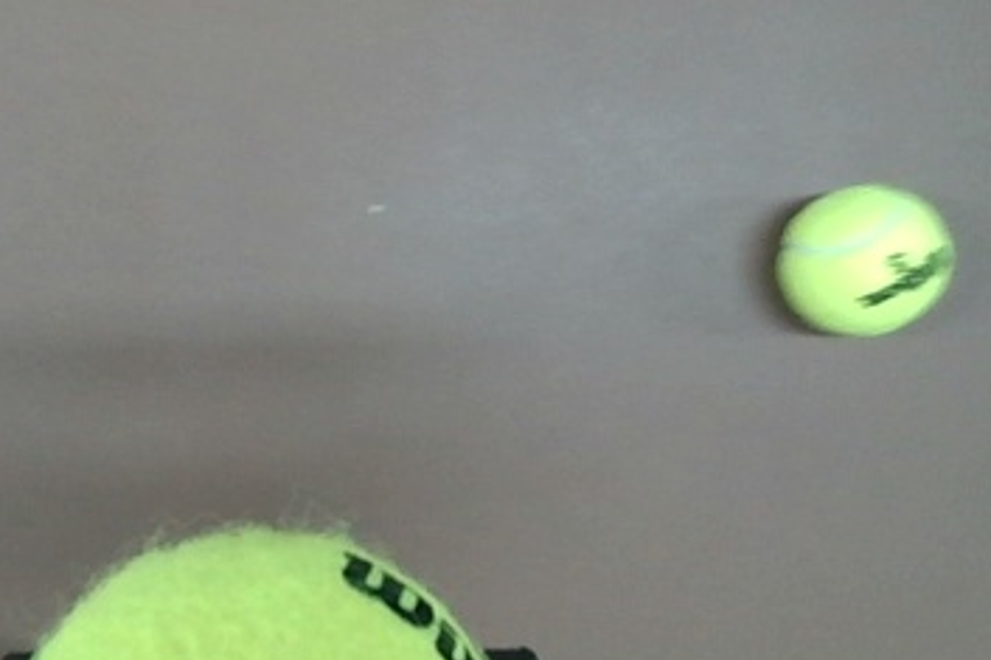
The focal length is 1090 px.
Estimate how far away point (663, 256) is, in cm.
53.2
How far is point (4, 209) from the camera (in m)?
0.558
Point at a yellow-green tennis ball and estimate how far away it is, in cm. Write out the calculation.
Location: (868, 262)
Edge pixels: (864, 186), (864, 335)
Size in pixels = 335 - 186 = 149 px
Real size ~ 6.6 cm
Distance from the camera = focal length * real size / size in pixels = 1090 * 6.6 / 149 = 48.3 cm
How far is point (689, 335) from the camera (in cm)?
53.1
